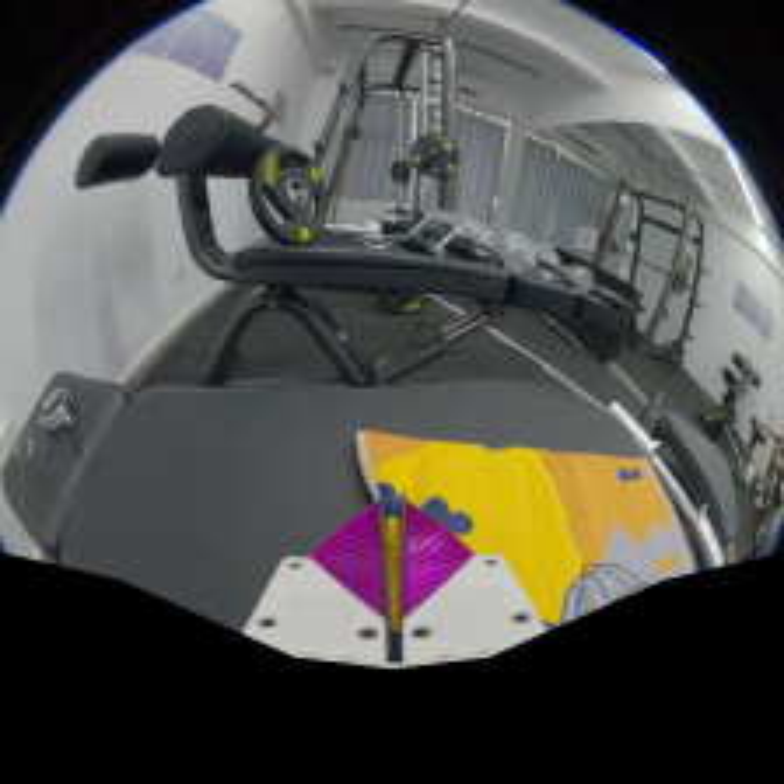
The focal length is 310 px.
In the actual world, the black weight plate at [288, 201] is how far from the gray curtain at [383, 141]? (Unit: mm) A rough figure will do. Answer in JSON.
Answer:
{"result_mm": 4093}
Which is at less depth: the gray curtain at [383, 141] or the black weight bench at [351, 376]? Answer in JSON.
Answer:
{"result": "black weight bench"}
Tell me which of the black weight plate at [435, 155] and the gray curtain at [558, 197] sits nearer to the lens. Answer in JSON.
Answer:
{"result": "black weight plate"}
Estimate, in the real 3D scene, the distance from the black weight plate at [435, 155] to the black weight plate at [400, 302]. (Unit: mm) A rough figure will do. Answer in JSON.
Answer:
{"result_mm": 1027}
